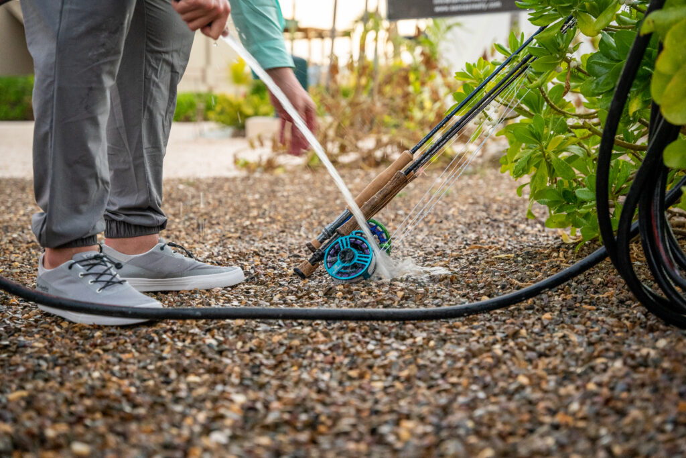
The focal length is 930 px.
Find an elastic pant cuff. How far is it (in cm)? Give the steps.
Pixel: (129, 229)
Edge pixels: (105, 229), (165, 226)
Apparent size = sqrt((165 - 105)**2 + (229 - 226)**2) = 60 px
Actual size ~ 13.0 cm
Distance from the camera = focal length * actual size / apparent size = 930 * 13.0 / 60 = 201.5 cm
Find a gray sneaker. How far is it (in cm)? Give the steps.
Pixel: (172, 269)
Edge pixels: (102, 251), (245, 278)
Apparent size = sqrt((245 - 102)**2 + (278 - 251)**2) = 146 px
Actual size ~ 31.3 cm
Distance from the camera = focal length * actual size / apparent size = 930 * 31.3 / 146 = 199.4 cm
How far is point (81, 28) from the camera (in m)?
1.68
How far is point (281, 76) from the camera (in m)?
1.92
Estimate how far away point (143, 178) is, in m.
1.99
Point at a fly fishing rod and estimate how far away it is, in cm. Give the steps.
Pixel: (396, 176)
Edge pixels: (305, 277), (569, 18)
Apparent size = sqrt((569 - 305)**2 + (277 - 18)**2) = 370 px
Actual size ~ 78.2 cm
Distance from the camera = focal length * actual size / apparent size = 930 * 78.2 / 370 = 196.6 cm
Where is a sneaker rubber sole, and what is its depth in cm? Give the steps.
Pixel: (187, 282)
Edge pixels: (129, 283), (244, 278)
Apparent size = sqrt((244 - 129)**2 + (283 - 278)**2) = 115 px
Actual size ~ 25.0 cm
Distance from the camera = focal length * actual size / apparent size = 930 * 25.0 / 115 = 202.2 cm
